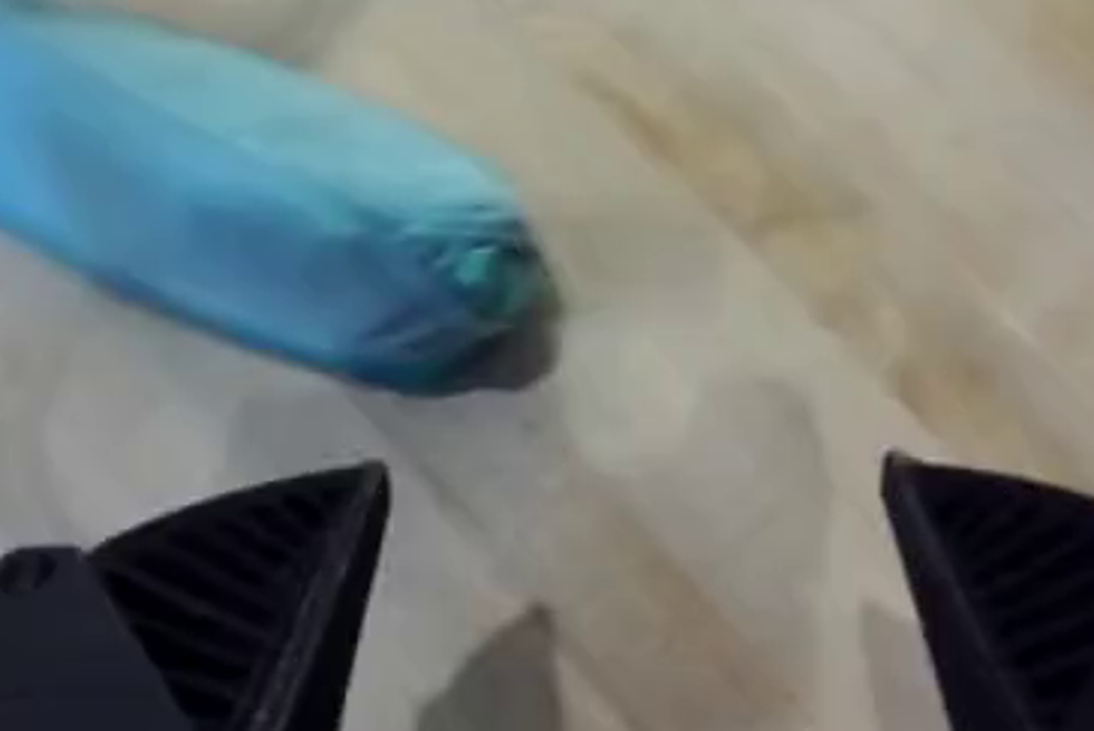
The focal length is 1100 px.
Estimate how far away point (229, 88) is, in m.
0.32
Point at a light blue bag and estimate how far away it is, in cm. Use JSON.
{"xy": [244, 197], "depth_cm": 29.0}
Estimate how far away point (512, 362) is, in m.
0.37
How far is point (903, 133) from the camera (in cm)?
39.0
